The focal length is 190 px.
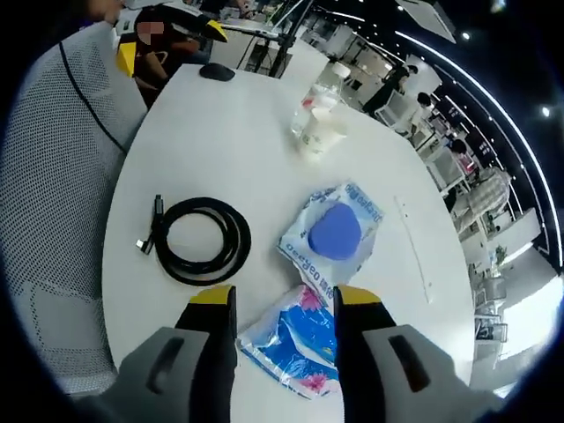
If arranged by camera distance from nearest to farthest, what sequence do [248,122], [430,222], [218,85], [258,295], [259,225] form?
[258,295]
[259,225]
[248,122]
[218,85]
[430,222]

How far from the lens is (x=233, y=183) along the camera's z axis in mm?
250

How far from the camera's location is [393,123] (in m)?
2.076

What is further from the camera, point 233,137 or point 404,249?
point 404,249

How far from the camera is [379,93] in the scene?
263.9 cm

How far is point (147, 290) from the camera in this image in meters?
0.139

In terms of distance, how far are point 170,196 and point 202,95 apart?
262 millimetres

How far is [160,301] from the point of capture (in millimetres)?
140

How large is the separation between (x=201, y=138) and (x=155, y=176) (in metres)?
0.101

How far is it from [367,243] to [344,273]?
0.075m

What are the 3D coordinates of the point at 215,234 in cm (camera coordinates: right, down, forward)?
(-8.1, 3.1, 20.4)

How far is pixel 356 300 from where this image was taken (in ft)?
0.282

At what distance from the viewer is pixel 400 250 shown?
0.335 meters

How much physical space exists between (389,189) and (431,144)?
12.605 ft

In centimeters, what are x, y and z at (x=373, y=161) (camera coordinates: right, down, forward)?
(24.7, -13.0, 47.0)

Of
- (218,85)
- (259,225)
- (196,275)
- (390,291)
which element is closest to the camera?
(196,275)

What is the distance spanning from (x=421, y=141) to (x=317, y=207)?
3.854 m

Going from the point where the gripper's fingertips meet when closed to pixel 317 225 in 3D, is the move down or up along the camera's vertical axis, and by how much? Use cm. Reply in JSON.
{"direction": "up", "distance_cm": 3.1}

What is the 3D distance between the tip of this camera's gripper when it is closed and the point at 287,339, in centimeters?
8.0

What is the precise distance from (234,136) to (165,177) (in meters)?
0.143

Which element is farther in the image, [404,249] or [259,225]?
[404,249]

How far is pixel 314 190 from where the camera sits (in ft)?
1.009

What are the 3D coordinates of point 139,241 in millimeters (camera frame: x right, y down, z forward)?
(-156, 37, 152)

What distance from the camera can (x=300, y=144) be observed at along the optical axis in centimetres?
32.8

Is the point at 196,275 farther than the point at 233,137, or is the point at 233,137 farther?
the point at 233,137

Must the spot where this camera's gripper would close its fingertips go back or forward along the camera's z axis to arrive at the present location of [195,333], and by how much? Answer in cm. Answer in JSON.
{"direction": "back", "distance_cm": 7.0}

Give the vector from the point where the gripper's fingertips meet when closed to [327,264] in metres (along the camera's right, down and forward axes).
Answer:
(0.045, 0.021, 0.109)
